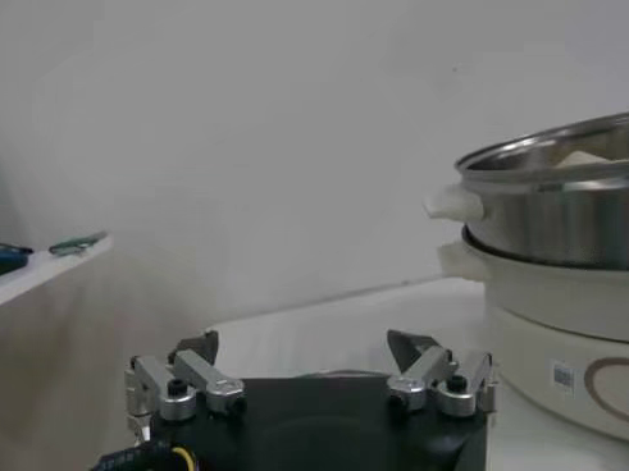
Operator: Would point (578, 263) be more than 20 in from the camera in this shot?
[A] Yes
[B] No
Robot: B
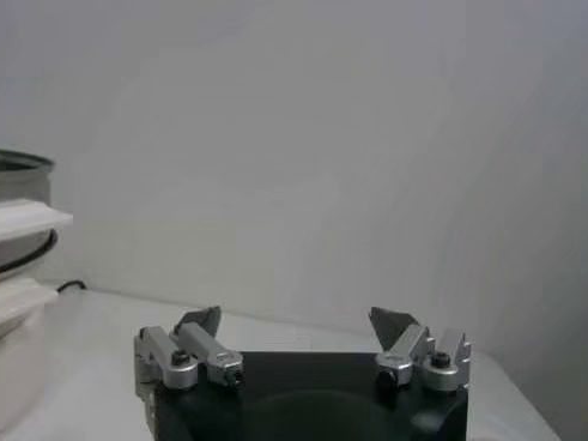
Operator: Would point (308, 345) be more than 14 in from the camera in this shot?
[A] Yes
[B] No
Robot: A
